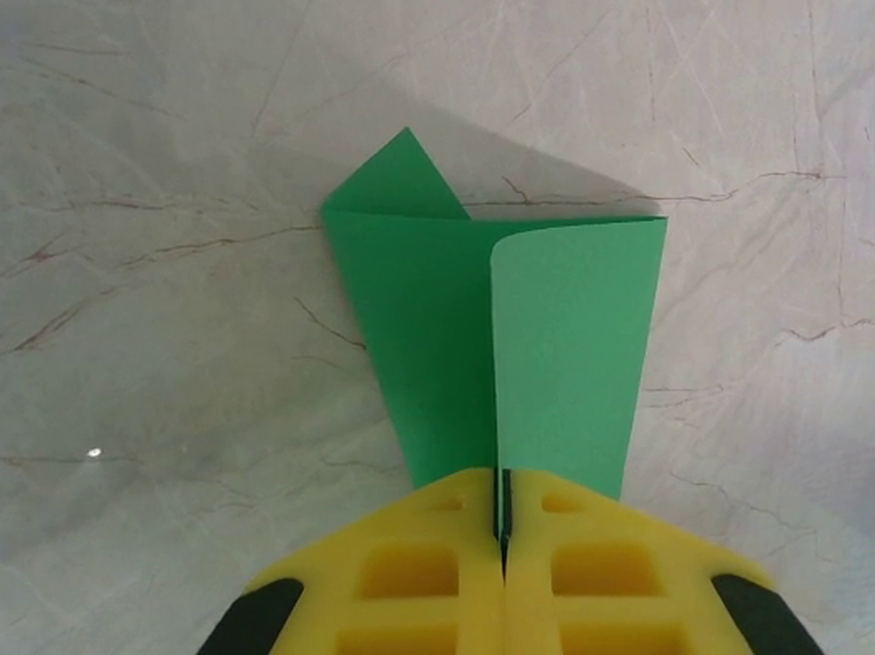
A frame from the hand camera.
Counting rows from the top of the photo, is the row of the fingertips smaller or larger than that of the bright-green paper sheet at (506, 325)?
Larger

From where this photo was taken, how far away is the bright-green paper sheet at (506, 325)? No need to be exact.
Roughly 5in

